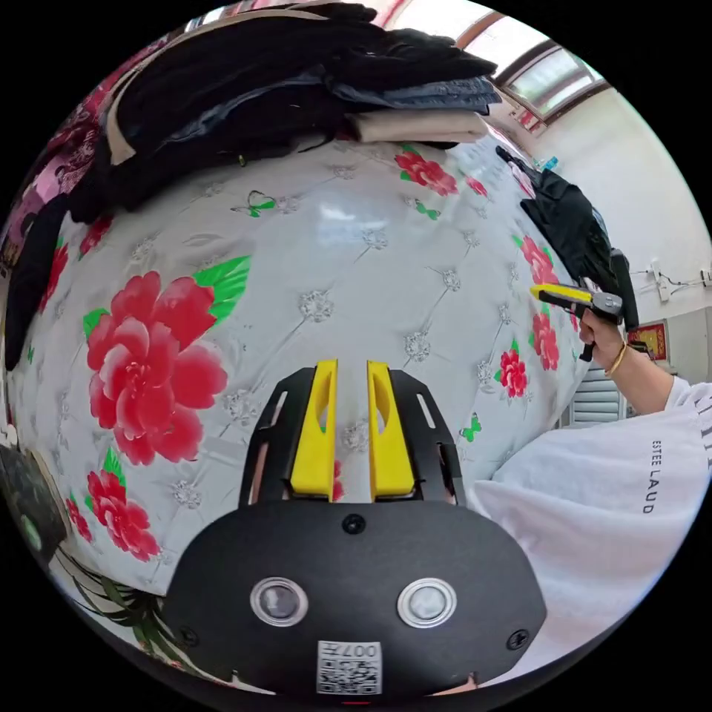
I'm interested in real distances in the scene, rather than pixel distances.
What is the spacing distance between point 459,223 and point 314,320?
1.242ft

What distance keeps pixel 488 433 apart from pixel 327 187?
488mm

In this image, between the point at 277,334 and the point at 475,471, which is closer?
the point at 277,334

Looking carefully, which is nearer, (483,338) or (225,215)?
(225,215)

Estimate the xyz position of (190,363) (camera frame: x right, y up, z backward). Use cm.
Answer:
(-18.9, -0.2, -19.1)

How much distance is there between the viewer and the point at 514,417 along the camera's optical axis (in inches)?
12.62

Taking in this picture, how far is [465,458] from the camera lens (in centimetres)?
27.3

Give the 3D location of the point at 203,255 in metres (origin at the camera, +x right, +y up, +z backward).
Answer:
(-0.199, 0.137, -0.205)

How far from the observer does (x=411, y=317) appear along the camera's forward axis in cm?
28.2

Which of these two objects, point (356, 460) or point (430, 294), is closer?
point (356, 460)

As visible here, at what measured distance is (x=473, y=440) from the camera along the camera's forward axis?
0.285m

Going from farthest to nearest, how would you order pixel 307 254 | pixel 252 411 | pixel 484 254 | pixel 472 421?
pixel 484 254 → pixel 472 421 → pixel 307 254 → pixel 252 411

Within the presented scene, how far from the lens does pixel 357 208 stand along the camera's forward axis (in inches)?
11.17

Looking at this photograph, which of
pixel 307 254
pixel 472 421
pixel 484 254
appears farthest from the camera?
pixel 484 254

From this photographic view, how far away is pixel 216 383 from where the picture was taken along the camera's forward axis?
199 mm

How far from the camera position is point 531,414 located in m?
0.340

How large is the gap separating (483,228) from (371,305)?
0.387m

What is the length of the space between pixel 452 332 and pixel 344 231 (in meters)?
0.222

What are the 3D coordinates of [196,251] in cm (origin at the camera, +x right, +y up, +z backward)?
(-21.2, 14.4, -20.2)

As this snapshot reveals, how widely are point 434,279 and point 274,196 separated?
284mm

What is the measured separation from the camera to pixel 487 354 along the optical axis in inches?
12.62

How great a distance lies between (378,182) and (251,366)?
39.1cm

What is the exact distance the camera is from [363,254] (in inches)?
10.76
